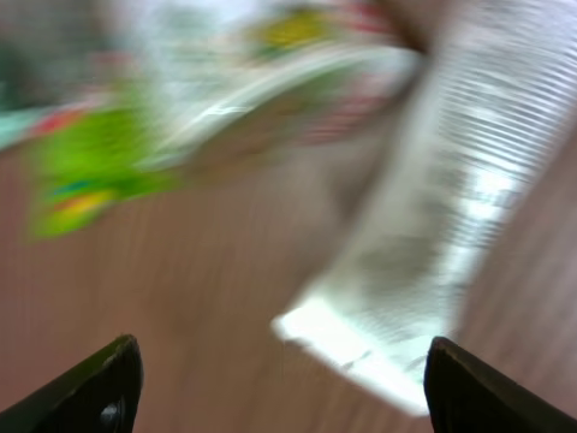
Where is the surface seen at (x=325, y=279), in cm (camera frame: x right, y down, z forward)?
(1.9, 3.3, 20.3)

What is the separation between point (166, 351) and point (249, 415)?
0.068 meters

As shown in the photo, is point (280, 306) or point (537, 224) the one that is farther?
point (280, 306)

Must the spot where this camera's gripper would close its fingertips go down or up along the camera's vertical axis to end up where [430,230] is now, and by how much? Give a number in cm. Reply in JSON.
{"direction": "up", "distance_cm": 2.8}

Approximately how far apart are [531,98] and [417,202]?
59mm

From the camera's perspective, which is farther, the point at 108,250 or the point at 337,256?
the point at 108,250

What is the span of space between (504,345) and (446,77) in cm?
12.5

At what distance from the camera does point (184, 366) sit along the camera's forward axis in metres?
0.257

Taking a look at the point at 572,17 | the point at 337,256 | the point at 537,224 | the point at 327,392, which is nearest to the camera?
the point at 572,17

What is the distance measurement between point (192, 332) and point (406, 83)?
189mm

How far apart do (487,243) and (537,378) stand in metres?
0.070

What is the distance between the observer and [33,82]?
20.9 cm

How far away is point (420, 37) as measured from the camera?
0.159 m

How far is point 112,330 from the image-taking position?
0.891 feet

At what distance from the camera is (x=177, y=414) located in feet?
0.893

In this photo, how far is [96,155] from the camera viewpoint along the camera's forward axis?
20.4 centimetres

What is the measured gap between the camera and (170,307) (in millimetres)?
247

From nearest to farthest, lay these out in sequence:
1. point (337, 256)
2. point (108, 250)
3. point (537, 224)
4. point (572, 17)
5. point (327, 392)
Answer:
point (572, 17), point (537, 224), point (337, 256), point (327, 392), point (108, 250)

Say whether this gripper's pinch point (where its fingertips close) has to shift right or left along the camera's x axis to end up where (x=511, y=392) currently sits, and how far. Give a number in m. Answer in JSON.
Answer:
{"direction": "right", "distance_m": 0.040}

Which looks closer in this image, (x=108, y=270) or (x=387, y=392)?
(x=387, y=392)

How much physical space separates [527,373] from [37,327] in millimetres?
330

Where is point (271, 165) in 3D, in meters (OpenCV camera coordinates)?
(-0.009, -0.026, 0.198)

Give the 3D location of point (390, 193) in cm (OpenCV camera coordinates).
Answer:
(4.7, -1.1, 18.0)

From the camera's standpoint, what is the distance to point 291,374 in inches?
9.02

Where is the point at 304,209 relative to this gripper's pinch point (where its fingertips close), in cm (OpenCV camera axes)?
(1.0, -3.8, 10.4)

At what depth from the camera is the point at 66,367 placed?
0.302 meters

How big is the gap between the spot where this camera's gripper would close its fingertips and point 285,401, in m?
0.161
